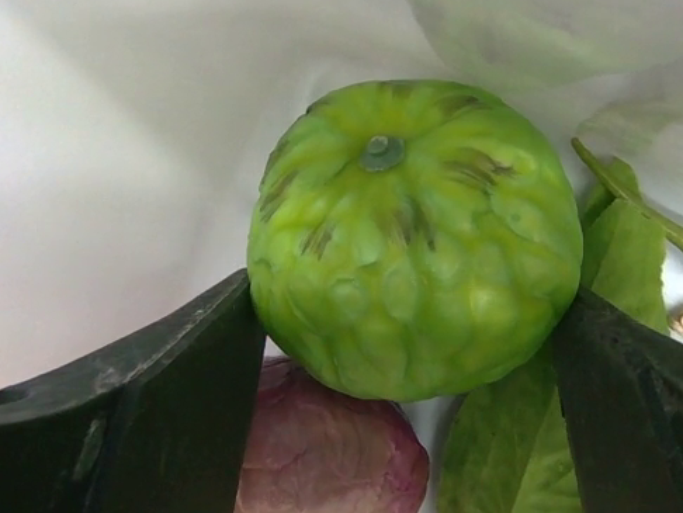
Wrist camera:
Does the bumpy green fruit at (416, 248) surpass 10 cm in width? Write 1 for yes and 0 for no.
0
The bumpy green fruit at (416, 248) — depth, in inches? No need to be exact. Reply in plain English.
In this image, the depth of the bumpy green fruit at (416, 248) is roughly 4 in.
